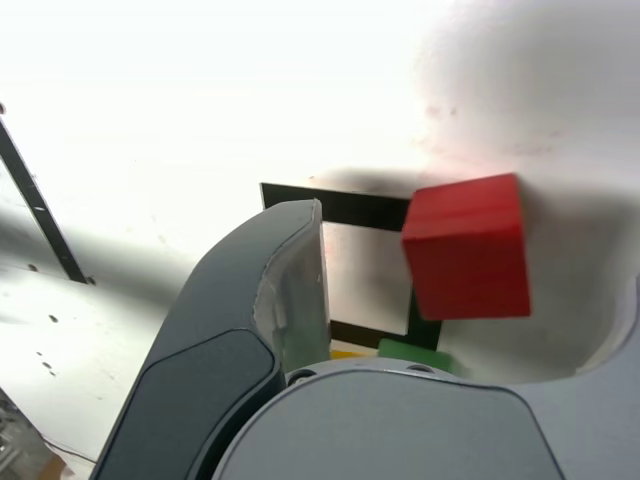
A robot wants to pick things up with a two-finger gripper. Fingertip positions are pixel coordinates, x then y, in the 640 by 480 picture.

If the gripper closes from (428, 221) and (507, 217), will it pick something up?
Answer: No

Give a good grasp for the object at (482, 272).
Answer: [[396, 242], [555, 225]]

